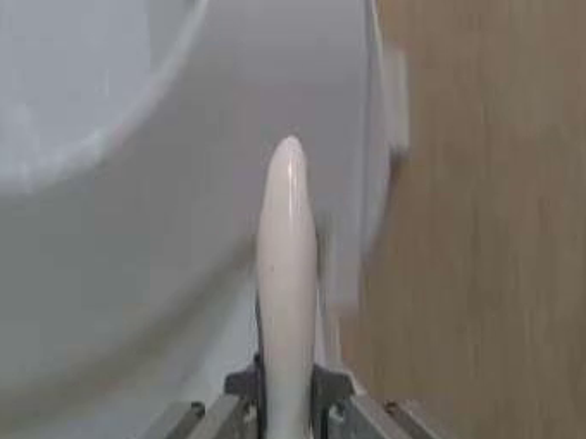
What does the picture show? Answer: A gripper holds a smooth, white, tapered handle-like object beside a curved white fixture and a brown wood-look floor.
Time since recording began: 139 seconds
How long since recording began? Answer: It has been 139 seconds since recording began.
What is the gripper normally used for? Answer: It is used for grasping and holding objects.
So how far away from us is the toilet brush at pixel x=285, y=293 in this picture? Answer in a sentence. Answer: It's 184 mm away.
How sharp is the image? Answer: Rather blurry and low resolution
Where along the depth axis is the spot at x=571, y=74, counting from the camera? Tell me briefly. Answer: Maybe 513 mm.
What's the range from the camera to the spot at x=483, y=186? Tell me briefly. Answer: About 593 mm.
